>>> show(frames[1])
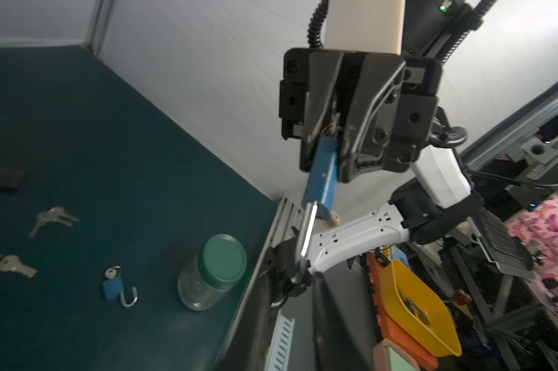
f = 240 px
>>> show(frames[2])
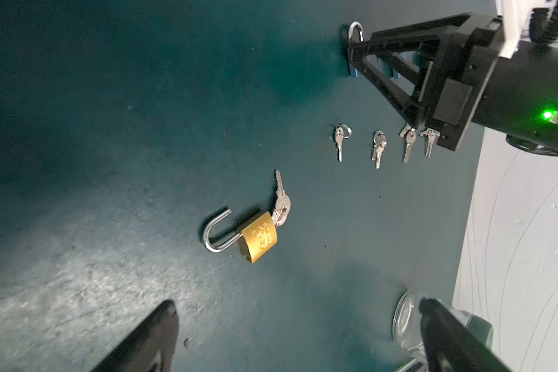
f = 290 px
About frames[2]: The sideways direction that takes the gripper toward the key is right.
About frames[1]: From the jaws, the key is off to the left as seen in the photo.
